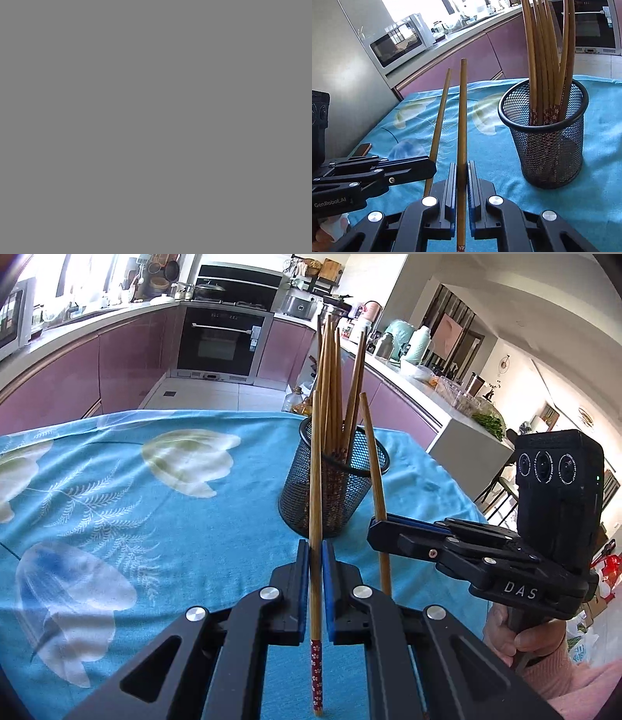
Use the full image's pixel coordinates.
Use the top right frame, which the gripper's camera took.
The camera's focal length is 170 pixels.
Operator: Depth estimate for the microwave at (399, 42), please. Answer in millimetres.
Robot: 824 millimetres
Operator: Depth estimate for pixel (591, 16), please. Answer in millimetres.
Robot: 1268 millimetres
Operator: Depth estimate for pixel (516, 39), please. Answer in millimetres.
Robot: 1232 millimetres
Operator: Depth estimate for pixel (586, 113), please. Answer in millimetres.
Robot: 212 millimetres
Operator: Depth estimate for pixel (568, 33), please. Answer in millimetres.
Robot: 129 millimetres
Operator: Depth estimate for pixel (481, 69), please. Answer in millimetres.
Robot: 1028 millimetres
